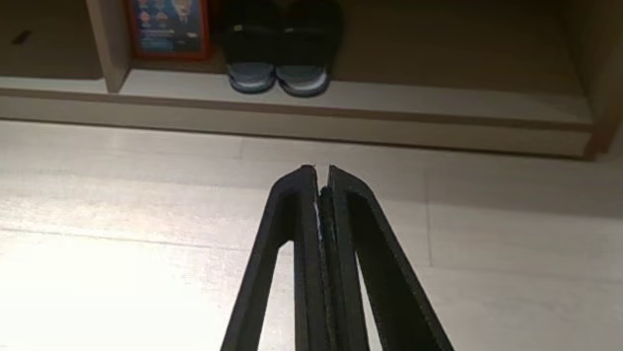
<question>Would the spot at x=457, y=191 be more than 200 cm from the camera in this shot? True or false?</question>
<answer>False</answer>
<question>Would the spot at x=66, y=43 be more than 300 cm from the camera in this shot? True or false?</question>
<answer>False</answer>
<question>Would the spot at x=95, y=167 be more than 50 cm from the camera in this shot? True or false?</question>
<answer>True</answer>
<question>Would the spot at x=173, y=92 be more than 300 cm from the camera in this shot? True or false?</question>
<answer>False</answer>
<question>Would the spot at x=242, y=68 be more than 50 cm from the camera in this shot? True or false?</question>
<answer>True</answer>
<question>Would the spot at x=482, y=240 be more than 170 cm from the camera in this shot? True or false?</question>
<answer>False</answer>
